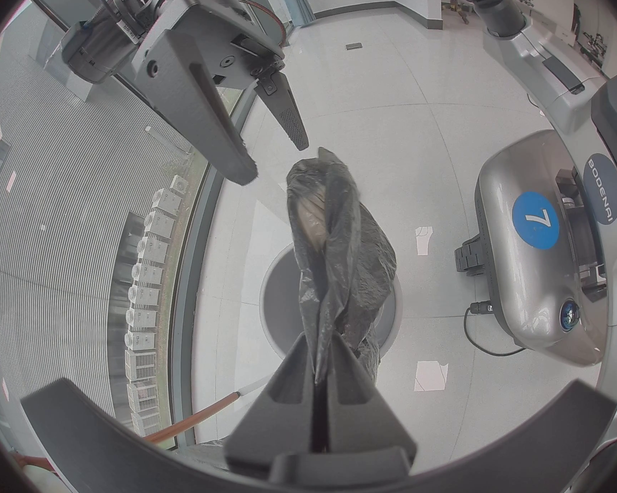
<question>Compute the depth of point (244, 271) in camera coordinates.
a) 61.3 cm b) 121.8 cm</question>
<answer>a</answer>
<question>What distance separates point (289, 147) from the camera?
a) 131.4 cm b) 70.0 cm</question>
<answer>b</answer>
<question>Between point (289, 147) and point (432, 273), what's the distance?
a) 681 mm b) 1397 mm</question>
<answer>a</answer>
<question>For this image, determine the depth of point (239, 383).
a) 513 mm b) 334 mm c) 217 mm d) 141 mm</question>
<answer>a</answer>
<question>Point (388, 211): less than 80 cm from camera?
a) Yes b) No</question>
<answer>a</answer>
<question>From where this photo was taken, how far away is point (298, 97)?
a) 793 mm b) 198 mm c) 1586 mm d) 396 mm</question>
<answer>a</answer>
